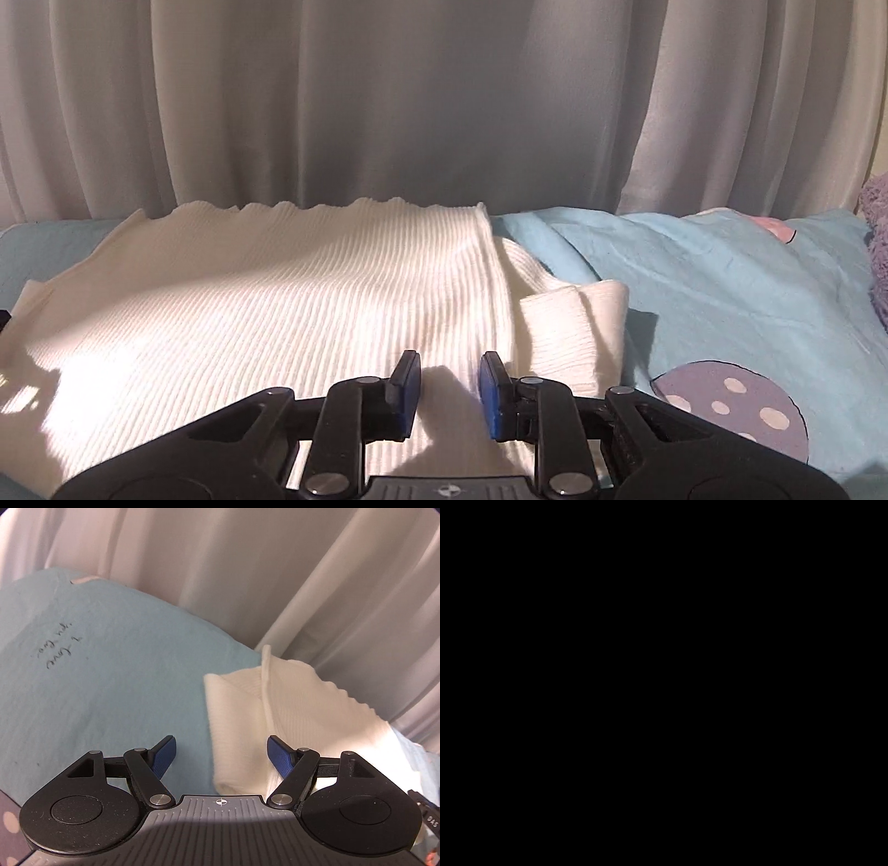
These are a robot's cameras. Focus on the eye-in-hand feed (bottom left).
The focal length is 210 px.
Input: need distance the surface at (71,614) to the surface at (287,625)
Answer in a sentence.
Output: I get 14.7 inches.
Input: need distance the surface at (258,575) to the surface at (104,551)
Answer in a sentence.
Output: I get 12.9 inches.
Input: need distance the surface at (199,687) to the surface at (102,850)
Answer in a sentence.
Output: I get 8.3 inches.
Input: What's nearer the camera in this picture, the surface at (258,575) or the surface at (102,850)? Answer in a sentence.
Output: The closer one is the surface at (102,850).
